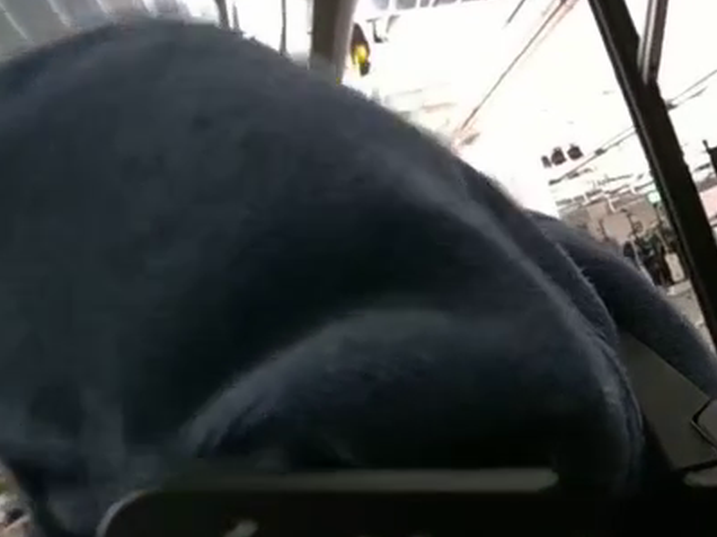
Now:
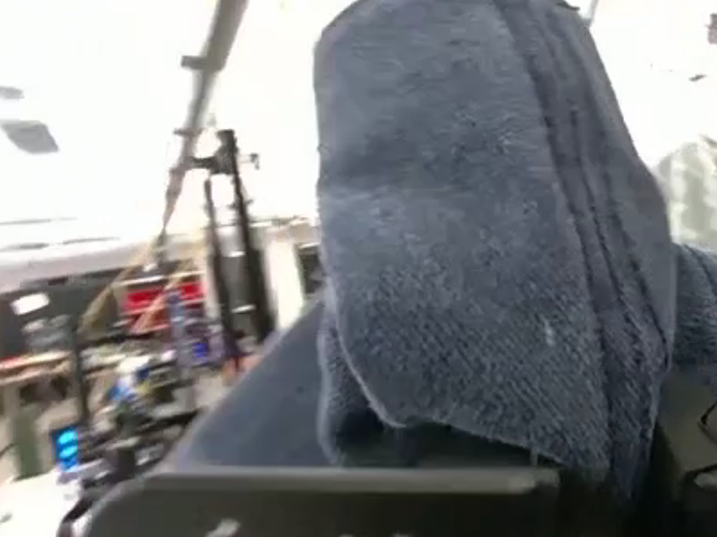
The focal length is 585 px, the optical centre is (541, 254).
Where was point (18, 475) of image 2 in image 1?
hidden
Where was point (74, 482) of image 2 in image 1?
hidden
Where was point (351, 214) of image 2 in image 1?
moved
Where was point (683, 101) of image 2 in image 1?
out of view
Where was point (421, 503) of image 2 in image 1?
on the gripper
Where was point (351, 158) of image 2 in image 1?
moved
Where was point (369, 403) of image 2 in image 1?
moved
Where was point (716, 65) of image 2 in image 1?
out of view
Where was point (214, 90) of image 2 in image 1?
hidden
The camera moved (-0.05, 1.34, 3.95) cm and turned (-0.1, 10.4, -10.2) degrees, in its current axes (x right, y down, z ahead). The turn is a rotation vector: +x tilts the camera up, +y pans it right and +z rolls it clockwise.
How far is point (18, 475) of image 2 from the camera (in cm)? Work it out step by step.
In image 1: hidden, so can't triangulate
Depth by eye ≈ 198.8 cm
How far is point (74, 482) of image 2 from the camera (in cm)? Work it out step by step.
In image 1: hidden, so can't triangulate
Depth by eye ≈ 184.3 cm
